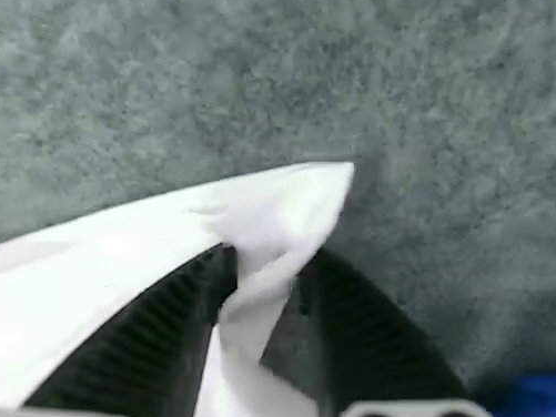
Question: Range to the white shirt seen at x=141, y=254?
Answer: Around 4.7 in.

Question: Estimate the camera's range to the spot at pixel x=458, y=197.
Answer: Around 4.7 in.

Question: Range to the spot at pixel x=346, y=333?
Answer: Around 3.9 in.

